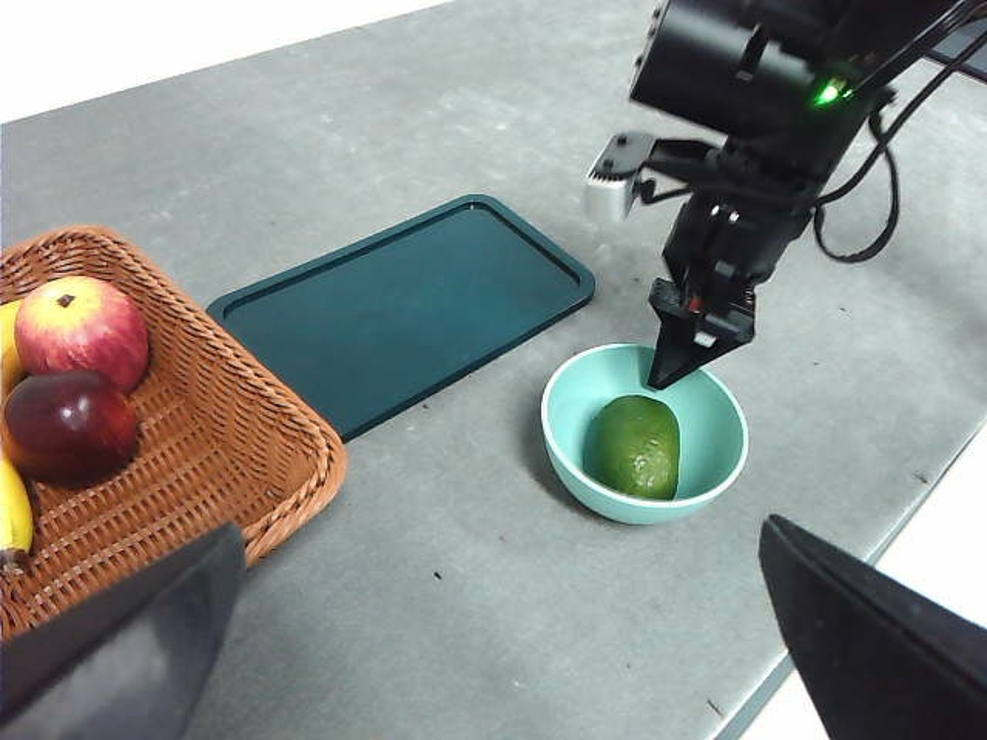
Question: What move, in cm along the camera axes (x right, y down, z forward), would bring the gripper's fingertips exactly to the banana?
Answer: (-25.4, 4.6, 23.8)

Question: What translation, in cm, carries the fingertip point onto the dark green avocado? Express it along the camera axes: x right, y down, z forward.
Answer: (7.6, 1.4, 28.5)

